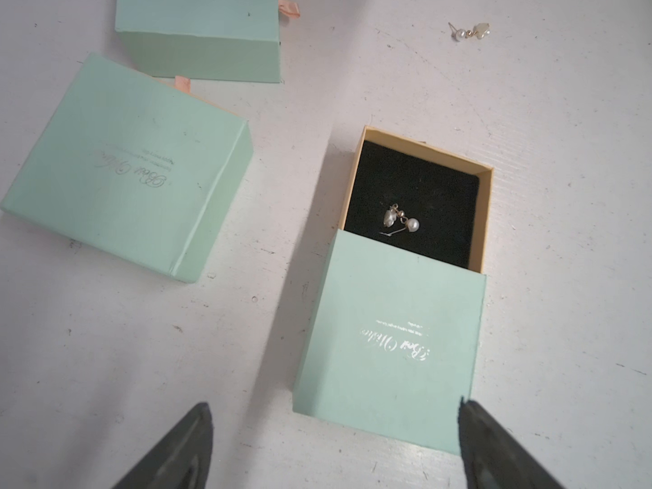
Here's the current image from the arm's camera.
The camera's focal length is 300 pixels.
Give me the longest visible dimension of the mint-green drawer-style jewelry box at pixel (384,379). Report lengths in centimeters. approx. 16 cm
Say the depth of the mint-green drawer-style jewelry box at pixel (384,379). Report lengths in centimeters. approx. 16 cm
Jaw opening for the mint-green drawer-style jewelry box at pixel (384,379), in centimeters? approx. 9 cm
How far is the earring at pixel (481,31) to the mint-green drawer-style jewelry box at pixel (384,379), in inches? approx. 10 in
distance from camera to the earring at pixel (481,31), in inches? approx. 10 in
